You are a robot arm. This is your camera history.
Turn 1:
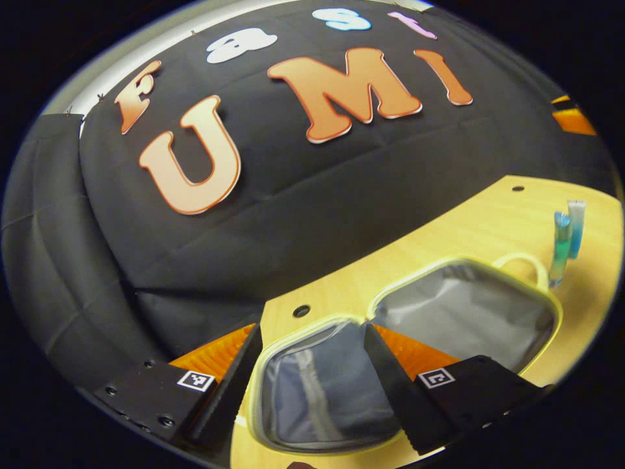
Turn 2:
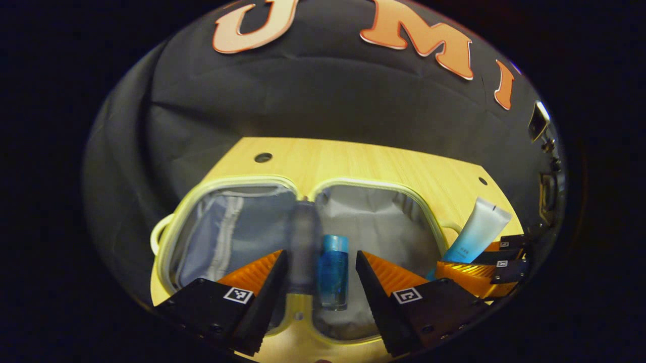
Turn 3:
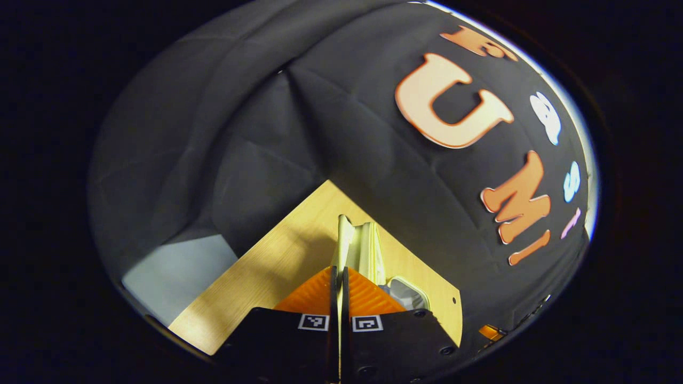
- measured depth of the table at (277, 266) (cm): 29.4
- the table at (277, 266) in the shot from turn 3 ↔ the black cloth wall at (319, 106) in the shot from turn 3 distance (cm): 55.5
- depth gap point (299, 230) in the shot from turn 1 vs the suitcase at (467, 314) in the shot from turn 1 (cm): 31.5
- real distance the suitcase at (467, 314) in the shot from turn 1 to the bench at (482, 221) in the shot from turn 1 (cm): 41.3
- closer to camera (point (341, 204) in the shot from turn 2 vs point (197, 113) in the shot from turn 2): point (341, 204) in the shot from turn 2
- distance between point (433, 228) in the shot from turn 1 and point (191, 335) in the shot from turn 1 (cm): 100.6
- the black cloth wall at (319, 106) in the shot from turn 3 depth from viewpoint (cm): 51.6
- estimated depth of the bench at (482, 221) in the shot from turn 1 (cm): 50.5
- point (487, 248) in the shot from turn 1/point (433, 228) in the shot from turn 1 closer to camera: point (487, 248) in the shot from turn 1
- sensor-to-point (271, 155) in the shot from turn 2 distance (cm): 49.9
